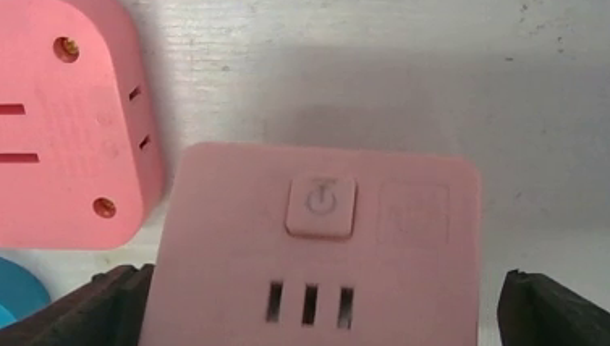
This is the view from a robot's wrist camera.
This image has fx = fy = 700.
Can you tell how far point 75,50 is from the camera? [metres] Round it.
0.16
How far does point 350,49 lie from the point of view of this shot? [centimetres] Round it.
16
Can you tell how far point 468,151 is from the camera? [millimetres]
170
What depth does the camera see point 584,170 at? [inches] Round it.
7
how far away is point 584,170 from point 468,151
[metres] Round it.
0.03
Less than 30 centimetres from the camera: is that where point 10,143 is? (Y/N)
Y.
